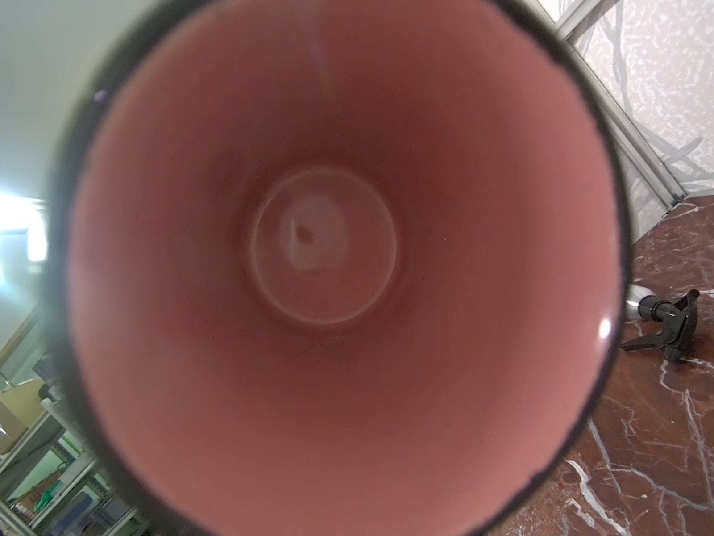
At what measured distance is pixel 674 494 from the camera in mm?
272

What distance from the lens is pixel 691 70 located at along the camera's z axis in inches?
17.71

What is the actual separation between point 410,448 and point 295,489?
0.97 inches

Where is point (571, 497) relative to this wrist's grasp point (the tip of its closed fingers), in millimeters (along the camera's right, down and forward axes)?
(245, 196, 241)

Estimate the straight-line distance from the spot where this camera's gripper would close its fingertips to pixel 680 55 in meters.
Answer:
0.708

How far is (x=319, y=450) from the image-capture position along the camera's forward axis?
0.067m

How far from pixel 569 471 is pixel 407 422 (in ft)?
1.405

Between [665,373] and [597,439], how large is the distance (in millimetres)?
112

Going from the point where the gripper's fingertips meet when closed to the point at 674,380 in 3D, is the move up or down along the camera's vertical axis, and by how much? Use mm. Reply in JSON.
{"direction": "down", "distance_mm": 74}

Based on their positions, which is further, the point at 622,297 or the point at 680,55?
the point at 680,55

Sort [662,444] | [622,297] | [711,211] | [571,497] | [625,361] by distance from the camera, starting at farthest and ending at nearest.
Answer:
[711,211], [625,361], [571,497], [662,444], [622,297]

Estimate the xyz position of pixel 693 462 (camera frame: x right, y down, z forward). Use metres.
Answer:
(0.327, 0.176, 0.277)

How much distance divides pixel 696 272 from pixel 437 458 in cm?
60.8

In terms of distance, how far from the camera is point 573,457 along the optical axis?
366 mm

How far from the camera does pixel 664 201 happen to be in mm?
612

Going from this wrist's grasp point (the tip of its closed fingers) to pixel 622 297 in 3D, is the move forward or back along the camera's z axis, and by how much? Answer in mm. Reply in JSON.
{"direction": "back", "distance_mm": 52}

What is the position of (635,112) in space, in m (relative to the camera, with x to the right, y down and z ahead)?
(0.543, -0.284, 0.568)

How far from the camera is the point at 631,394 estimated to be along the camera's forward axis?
36.8 centimetres

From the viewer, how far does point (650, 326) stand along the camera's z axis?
0.416 meters

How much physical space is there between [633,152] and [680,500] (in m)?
0.608

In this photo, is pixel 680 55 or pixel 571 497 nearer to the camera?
pixel 571 497

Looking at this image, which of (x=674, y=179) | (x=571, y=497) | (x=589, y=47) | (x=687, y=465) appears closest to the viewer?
(x=687, y=465)

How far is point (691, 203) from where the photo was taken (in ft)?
1.765

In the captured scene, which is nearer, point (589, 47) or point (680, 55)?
point (680, 55)

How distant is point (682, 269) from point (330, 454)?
637mm

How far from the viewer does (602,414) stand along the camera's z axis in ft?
1.236

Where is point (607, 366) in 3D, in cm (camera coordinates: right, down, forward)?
(3.6, 1.3, 4.2)
